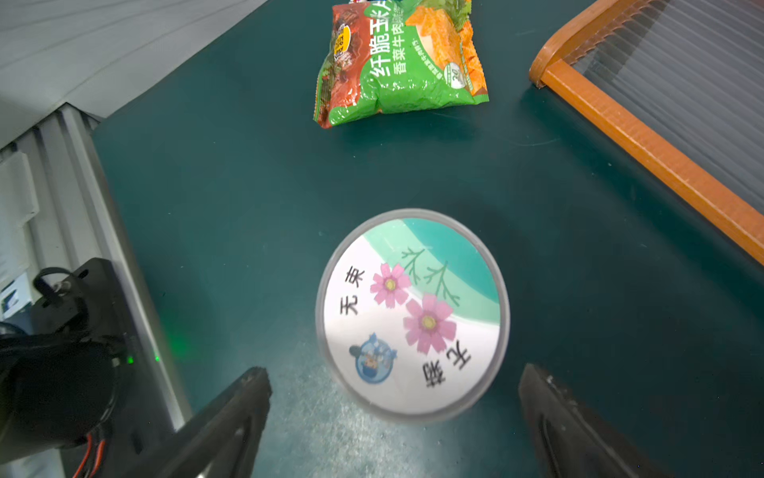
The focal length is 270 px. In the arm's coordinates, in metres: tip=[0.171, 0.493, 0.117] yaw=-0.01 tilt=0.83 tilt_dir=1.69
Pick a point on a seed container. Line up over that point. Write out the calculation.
Seed container: at (414, 314)
Spot straight below the gripper: (397, 379)
Gap right in the picture ~ 0.008 m
Gap up in the picture ~ 0.024 m
Picture right, in the arm's axes = (cos(yaw), sin(yaw)) = (cos(-0.01), sin(-0.01)) = (1.000, -0.010)
Picture up, in the arm's axes = (-sin(yaw), cos(yaw)) = (0.010, 1.000)
Move = gap right * picture right + gap up * picture up = 0.008 * (1.000, -0.010) + 0.024 * (0.010, 1.000) = (0.008, 0.024) m
Target = tip + move = (0.171, 0.493) + (0.008, 0.024) = (0.179, 0.517) m
Distance to move = sqrt(0.008**2 + 0.024**2) = 0.025 m
Already lined up (within 0.02 m)? 0.025 >= 0.02, so no
